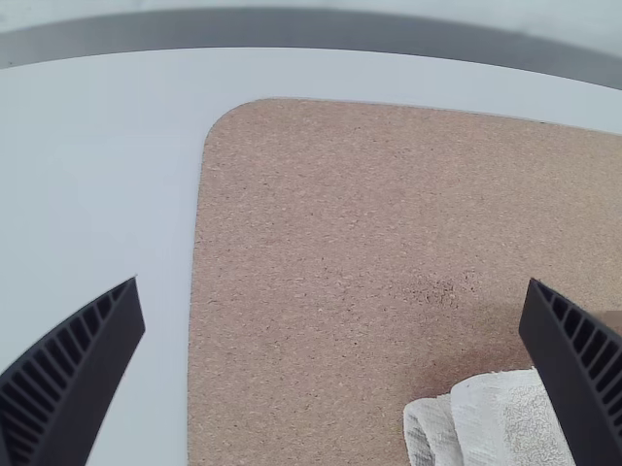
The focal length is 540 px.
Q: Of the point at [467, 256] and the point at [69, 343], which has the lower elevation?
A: the point at [467, 256]
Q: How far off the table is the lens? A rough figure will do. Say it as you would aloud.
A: twenty-six centimetres
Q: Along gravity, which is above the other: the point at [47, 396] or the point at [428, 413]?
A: the point at [47, 396]
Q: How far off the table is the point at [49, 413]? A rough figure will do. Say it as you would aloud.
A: seventeen centimetres
